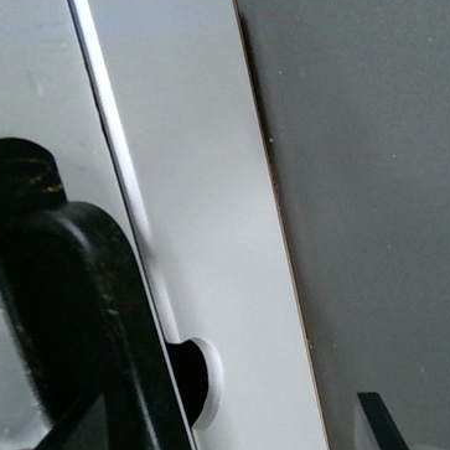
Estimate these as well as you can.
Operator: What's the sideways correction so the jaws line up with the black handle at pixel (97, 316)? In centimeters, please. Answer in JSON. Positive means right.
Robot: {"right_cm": -3.4}
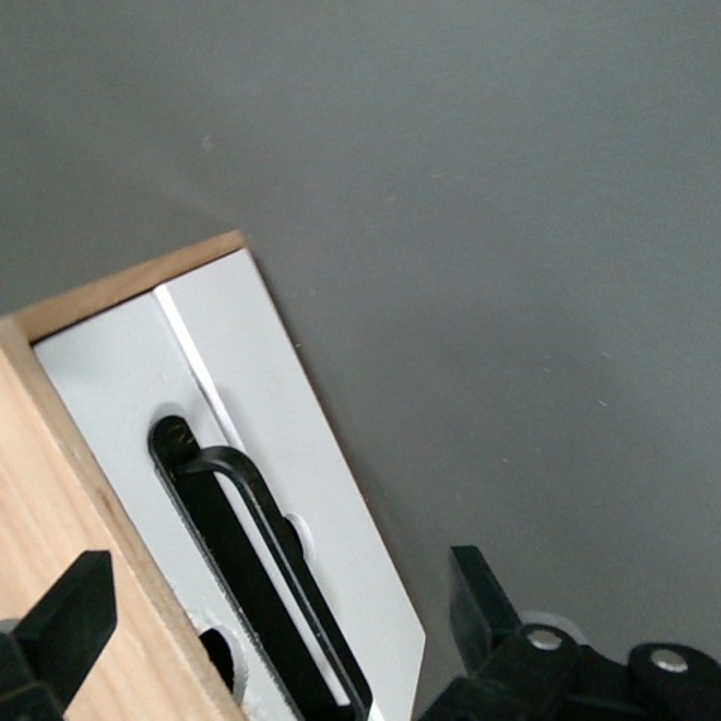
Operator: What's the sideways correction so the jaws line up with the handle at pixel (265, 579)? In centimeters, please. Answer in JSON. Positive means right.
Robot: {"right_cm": -1.6}
